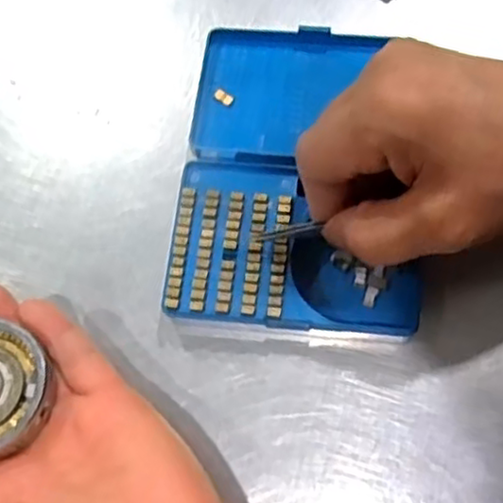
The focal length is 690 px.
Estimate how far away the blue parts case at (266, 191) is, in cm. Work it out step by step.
Endpoints: (303, 28), (303, 336)
True size ≈ 13.8 cm
Size in pixels = 336 − 28 = 308 px
Distance = focal length × true size / size in pixels = 690 × 13.8 / 308 = 30.9 cm
